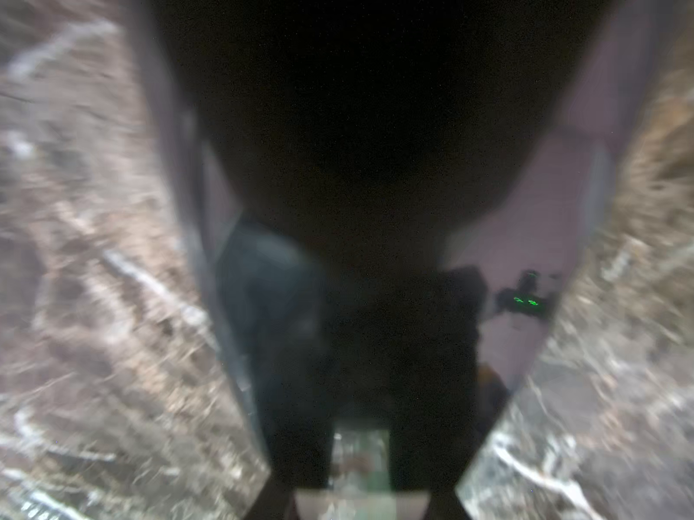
Is the spot at (132, 212) out past 9.4 inches from the camera?
=> no
For this image, is the spot at (144, 90) less than 6 inches away from the camera?
=> yes
Measure the spot at (555, 349) to the spot at (132, 212), straight line. Use a full sentence.
=> Between the spot at (555, 349) and the spot at (132, 212), the distance is 6.1 inches.
what is distance of the spot at (681, 420) to the camera
Use a full sentence.
=> Looking through the camera, the spot at (681, 420) is about 3.9 inches away.
Which one is more distant from the lens: the spot at (14, 139) or the spot at (675, 279)? Use a full sentence.
=> In this photo, of the spot at (14, 139) and the spot at (675, 279), the more distant one is the spot at (14, 139).
how far apart the spot at (14, 139) and the spot at (144, 90)
Use a full sentence.
=> In the real scene, the spot at (14, 139) and the spot at (144, 90) are separated by 2.2 inches, point to point.
Where along the depth axis is the spot at (555, 349), counting from the camera? Use a full sentence.
=> The spot at (555, 349) has a depth from the camera of 3.8 inches.
